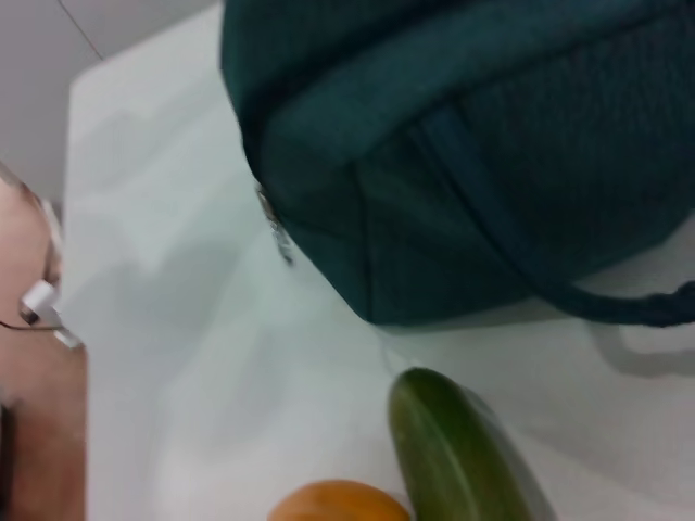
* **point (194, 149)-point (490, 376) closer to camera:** Point (490, 376)
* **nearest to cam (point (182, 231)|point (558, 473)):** Point (558, 473)
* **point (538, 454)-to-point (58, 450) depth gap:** 947 mm
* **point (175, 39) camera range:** 677 mm
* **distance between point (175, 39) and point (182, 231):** 293 mm
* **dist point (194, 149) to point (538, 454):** 370 mm
